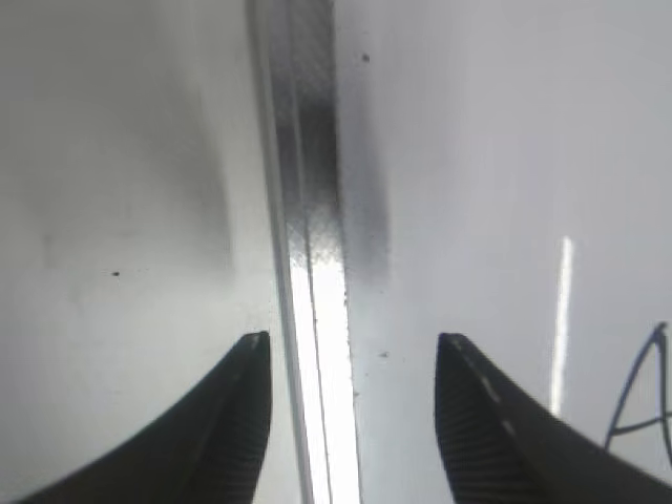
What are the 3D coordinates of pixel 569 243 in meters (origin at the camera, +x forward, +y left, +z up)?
(0.169, -0.076, -0.003)

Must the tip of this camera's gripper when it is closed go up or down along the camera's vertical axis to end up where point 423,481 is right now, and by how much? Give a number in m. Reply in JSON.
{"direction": "down", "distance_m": 0.055}

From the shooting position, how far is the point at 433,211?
0.15 m

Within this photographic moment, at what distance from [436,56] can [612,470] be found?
10.5 cm

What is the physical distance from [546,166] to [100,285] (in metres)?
0.14

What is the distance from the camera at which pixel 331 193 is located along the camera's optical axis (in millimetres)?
145

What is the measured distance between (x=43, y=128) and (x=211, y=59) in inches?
1.77

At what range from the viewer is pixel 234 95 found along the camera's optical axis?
0.448 ft

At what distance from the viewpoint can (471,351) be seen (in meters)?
0.11

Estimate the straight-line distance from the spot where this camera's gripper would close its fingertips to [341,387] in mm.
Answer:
51

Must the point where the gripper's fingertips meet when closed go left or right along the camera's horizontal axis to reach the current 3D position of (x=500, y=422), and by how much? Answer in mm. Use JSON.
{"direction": "right", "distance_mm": 23}

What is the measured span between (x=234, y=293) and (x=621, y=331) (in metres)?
0.14

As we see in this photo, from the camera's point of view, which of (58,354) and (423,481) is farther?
(423,481)

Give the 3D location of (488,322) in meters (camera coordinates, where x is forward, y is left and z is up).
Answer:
(0.173, -0.051, -0.029)

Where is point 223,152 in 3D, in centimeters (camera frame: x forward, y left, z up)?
(14.1, 3.1, 2.2)

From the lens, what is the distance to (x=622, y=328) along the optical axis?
186 mm

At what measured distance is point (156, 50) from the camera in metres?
0.13

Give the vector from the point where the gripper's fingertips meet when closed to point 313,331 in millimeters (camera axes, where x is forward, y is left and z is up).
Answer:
(40, 10, 6)

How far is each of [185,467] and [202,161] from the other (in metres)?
0.09

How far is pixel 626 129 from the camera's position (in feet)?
0.52

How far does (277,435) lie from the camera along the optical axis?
6.97 inches

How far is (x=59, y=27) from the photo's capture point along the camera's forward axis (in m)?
0.12

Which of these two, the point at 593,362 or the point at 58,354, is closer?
the point at 58,354

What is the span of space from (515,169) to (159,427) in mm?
121
